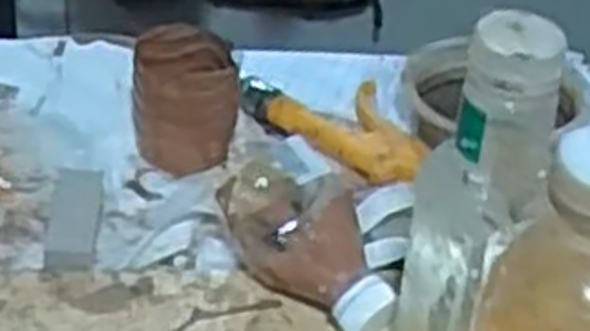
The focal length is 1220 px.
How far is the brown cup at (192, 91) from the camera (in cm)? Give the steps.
Opposite edges: (183, 23), (183, 176)
Physical size ≈ 9.6 cm
Size in the image = 176 - 23 = 153 px
Distance from the camera = focal length · physical size / size in the image = 1220 · 9.6 / 153 = 76.5 cm
